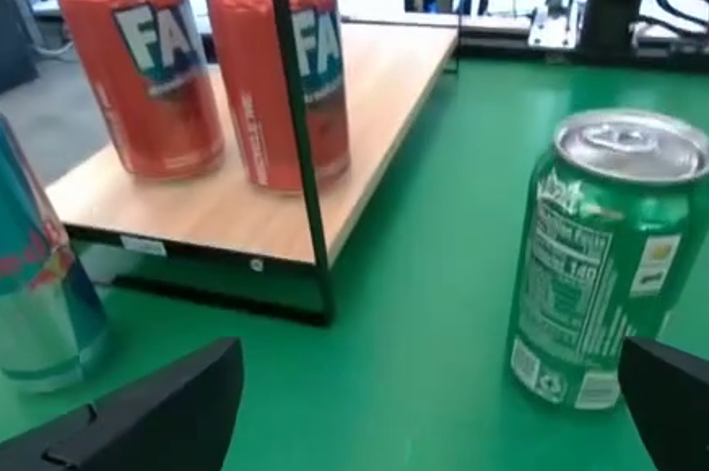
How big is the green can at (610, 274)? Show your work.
Actual size ≈ 12.9 cm
Edge pixels: (590, 409), (636, 109)
Size in pixels = √((636 - 590)² + (409 - 109)²) = 304 px
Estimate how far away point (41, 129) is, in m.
2.21
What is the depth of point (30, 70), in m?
2.59
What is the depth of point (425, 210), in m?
0.39
